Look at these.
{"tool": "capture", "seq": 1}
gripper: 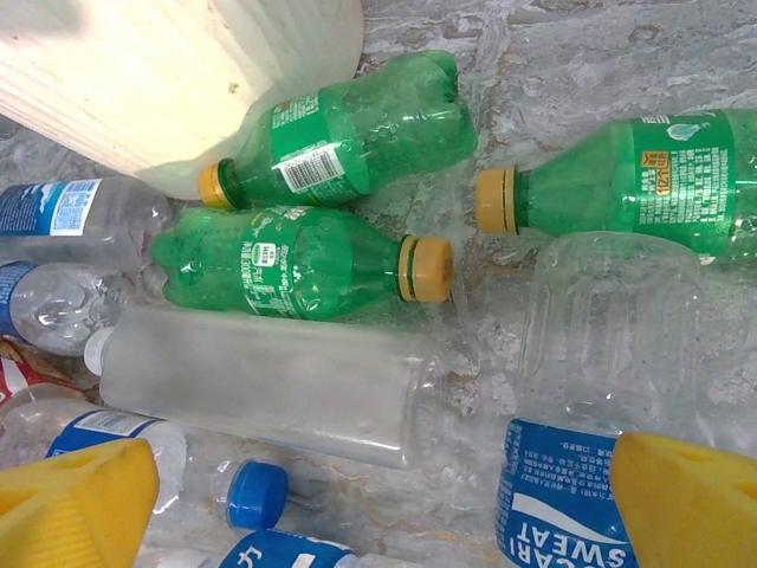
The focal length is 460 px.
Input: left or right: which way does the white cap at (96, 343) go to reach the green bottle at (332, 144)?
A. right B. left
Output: A.
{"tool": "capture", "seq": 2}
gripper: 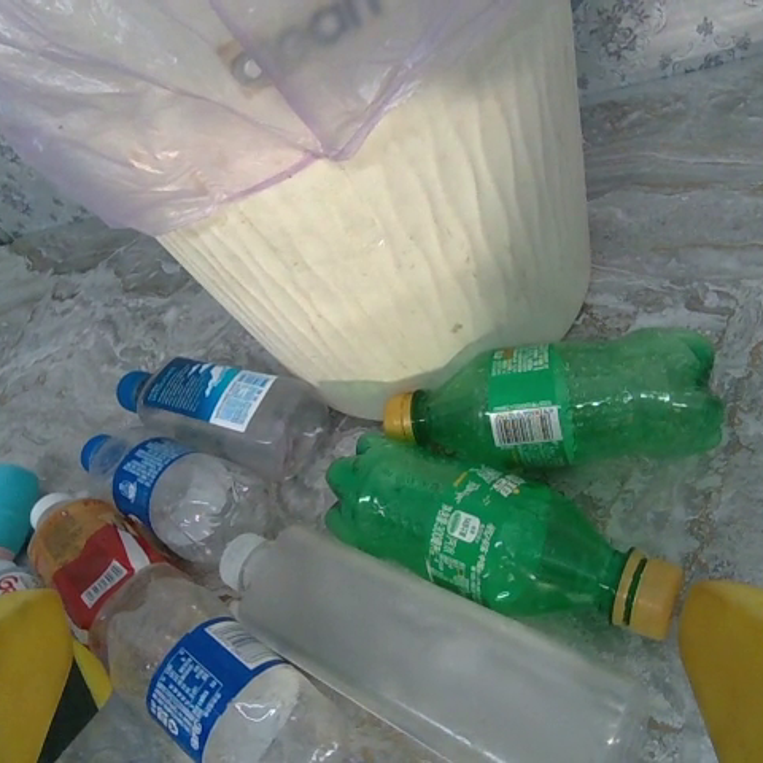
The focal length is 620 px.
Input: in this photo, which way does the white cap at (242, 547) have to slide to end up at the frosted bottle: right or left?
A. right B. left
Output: A.
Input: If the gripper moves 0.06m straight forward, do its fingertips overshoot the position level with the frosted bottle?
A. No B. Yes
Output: A.
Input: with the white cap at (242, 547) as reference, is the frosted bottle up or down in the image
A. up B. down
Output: B.
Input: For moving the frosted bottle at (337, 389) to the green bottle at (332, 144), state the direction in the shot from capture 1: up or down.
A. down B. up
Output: B.
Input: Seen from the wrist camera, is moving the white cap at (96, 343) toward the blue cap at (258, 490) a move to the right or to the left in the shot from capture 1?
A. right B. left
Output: A.
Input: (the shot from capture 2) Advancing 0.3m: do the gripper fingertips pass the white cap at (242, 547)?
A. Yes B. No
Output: A.
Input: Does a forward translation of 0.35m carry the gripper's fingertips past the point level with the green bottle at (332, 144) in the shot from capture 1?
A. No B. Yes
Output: B.
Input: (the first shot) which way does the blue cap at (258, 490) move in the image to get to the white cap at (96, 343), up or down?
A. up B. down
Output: A.
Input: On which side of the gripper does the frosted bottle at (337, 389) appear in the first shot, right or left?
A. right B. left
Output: B.
